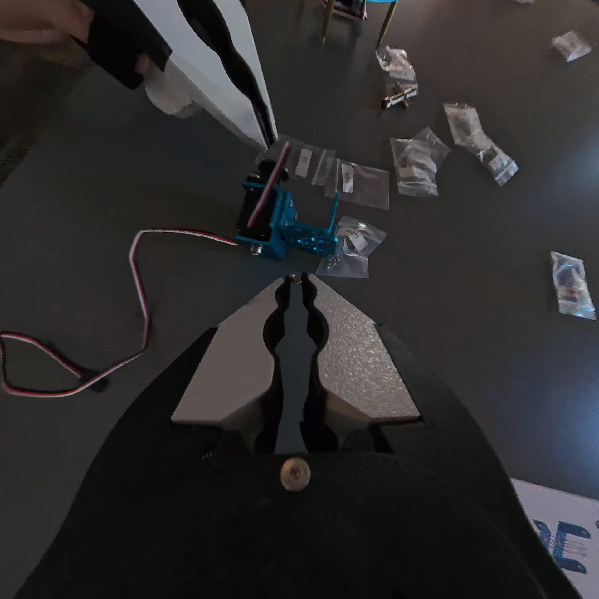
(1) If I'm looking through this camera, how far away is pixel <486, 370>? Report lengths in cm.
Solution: About 20.5 cm
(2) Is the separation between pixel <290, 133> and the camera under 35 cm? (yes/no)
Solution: Yes
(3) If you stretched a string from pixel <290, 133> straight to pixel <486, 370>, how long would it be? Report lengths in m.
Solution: About 0.266 m
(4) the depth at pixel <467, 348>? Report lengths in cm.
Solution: About 20.7 cm
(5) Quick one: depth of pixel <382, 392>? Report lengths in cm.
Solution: About 7.1 cm
